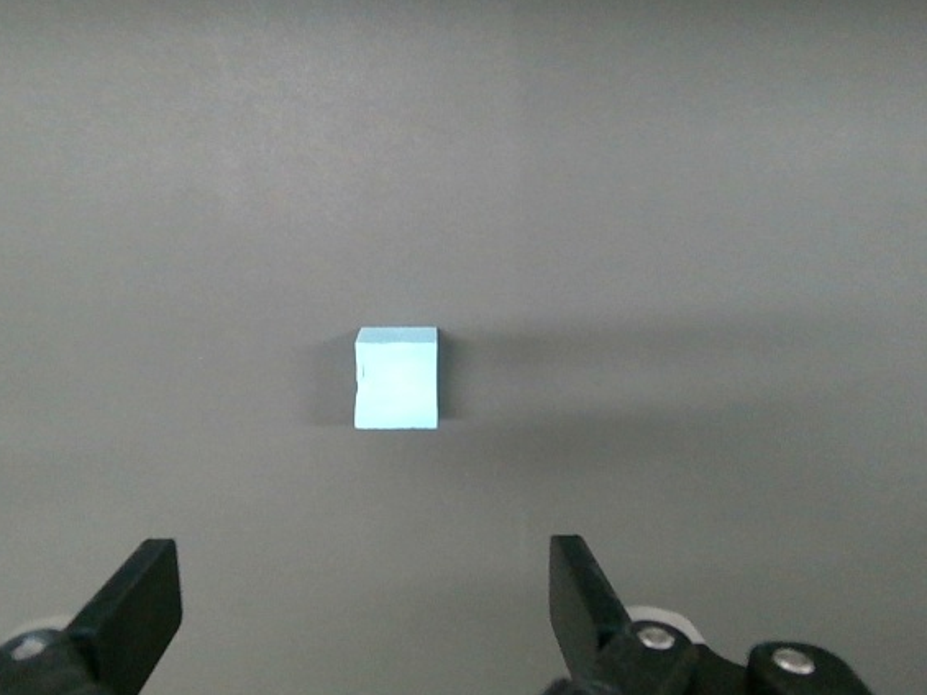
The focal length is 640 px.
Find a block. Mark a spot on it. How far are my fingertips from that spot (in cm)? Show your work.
Where the fingertips would meet: pixel (367, 578), depth ~ 16.4 cm
Block: pixel (396, 356), depth ~ 43.1 cm
Ahead = object depth - fingertip depth = 43.1 - 16.4 = 26.7 cm
Right of the fingertips ~ 0.3 cm
Down from the fingertips ~ -5.0 cm
Straight-line distance = sqrt(ahead**2 + right**2 + down**2) = sqrt(26.7**2 + 0.3**2 + (-5.0)**2) = 27.2 cm
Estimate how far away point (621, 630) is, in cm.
11.2
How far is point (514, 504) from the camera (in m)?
0.515
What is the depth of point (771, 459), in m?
0.503
